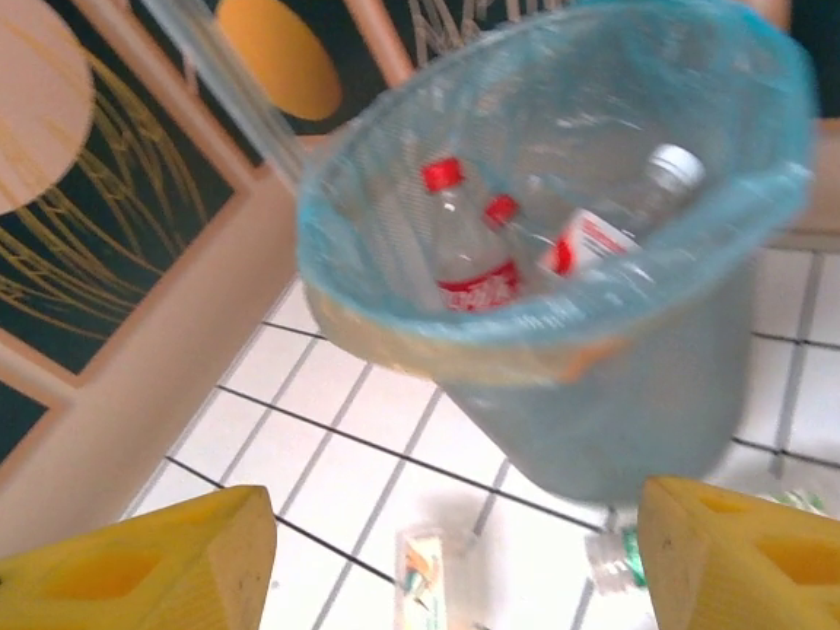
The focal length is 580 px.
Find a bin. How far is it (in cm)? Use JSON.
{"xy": [601, 395], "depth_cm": 29.8}
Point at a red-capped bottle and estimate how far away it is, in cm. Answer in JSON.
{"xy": [463, 257], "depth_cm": 43.5}
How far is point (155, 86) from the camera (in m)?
0.69
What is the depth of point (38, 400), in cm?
63.5
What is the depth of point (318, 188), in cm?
35.5
